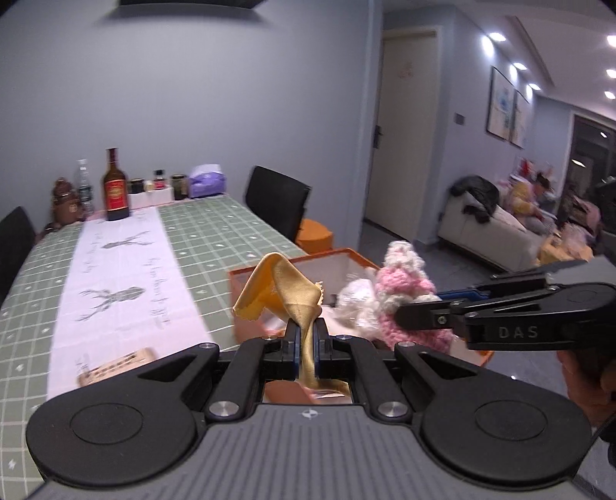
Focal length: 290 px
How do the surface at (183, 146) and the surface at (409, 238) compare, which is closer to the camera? the surface at (183, 146)
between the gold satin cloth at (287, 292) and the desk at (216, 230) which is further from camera the desk
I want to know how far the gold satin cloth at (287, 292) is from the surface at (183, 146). about 111.8 cm
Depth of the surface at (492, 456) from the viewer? about 3.7 cm
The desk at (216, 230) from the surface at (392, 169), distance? about 232.9 cm
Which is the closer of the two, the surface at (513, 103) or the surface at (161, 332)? the surface at (161, 332)
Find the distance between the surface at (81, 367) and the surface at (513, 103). about 425.3 cm
